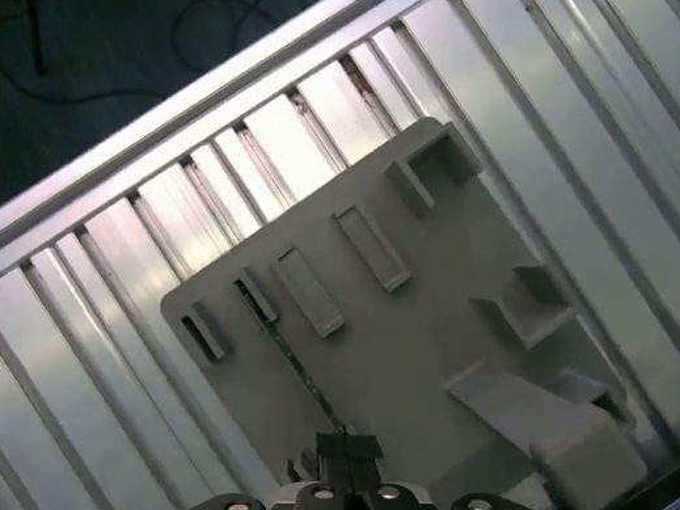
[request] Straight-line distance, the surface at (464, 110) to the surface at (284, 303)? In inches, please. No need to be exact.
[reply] 6
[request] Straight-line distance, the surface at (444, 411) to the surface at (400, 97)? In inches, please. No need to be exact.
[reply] 8
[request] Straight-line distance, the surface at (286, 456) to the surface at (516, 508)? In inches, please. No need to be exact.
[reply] 9
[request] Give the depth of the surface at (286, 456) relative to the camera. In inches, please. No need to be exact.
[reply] 12
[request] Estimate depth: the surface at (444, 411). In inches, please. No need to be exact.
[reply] 13
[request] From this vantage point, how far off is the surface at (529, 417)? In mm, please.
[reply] 218
